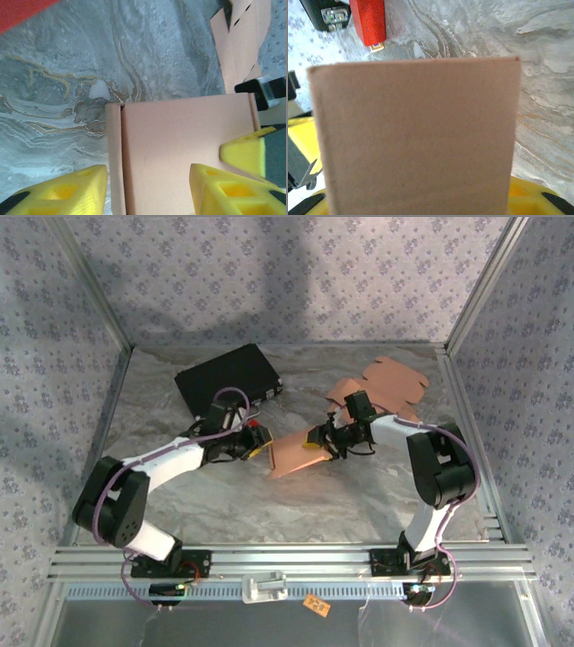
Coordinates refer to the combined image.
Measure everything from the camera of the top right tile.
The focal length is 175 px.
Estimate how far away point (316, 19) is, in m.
0.274
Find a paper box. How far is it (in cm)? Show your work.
Position in the image: (418, 135)
Edges: (318, 141), (515, 135)
Size in pixels = sqrt((515 - 318)^2 + (141 - 135)^2) = 197 px
True size ≈ 5.3 cm
Depth = focal length * true size / size in pixels = 175 * 5.3 / 197 = 4.7 cm
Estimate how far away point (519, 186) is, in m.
0.067
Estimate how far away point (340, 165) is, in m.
0.045
